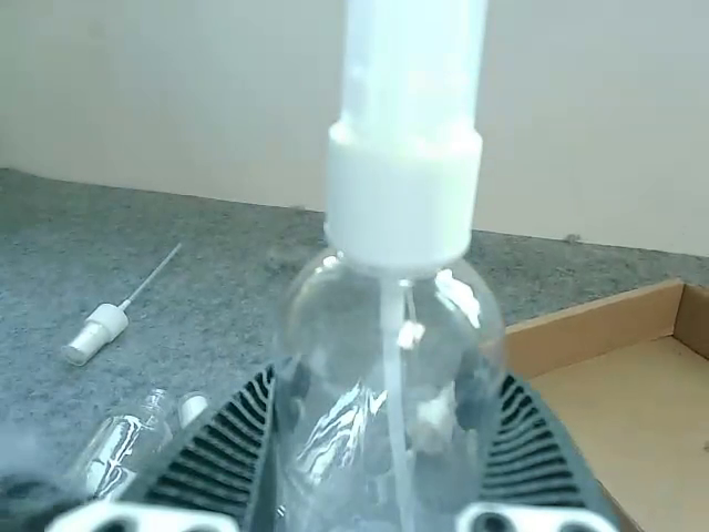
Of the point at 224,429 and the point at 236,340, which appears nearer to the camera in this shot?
the point at 224,429

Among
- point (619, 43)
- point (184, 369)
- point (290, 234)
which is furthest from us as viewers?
point (290, 234)

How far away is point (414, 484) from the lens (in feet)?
0.404

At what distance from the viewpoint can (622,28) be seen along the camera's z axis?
14.11 inches

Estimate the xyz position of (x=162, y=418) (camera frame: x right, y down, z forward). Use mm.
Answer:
(-105, 78, 257)

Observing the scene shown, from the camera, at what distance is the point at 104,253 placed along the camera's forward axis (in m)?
0.463

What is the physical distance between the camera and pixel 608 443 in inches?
10.19

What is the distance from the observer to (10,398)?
0.304 metres

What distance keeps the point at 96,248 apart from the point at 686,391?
0.481 metres

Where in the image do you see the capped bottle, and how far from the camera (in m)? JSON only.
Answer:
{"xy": [389, 365], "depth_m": 0.109}

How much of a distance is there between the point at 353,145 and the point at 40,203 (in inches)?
24.01

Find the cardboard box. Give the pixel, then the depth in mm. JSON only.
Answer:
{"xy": [619, 376], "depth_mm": 299}

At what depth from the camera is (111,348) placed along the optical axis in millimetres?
342

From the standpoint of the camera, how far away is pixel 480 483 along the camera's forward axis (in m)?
0.125

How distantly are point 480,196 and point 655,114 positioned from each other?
5.83 inches

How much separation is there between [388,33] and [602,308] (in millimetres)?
260

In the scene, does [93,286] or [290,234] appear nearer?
[93,286]

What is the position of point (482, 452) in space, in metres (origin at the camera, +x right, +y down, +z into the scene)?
(0.029, 0.047, 0.127)

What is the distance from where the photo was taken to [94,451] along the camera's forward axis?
0.746ft
